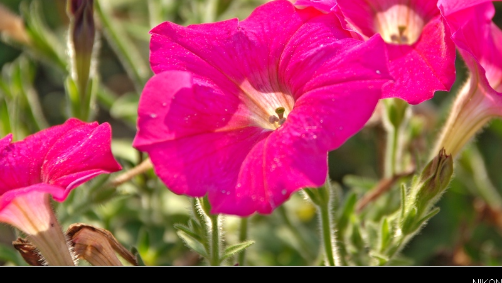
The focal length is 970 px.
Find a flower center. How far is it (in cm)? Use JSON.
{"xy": [267, 106], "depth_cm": 22.4}
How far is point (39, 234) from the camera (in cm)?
22.0
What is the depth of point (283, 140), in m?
0.204
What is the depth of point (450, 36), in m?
0.214
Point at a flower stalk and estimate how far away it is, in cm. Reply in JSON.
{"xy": [325, 221], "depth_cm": 22.8}
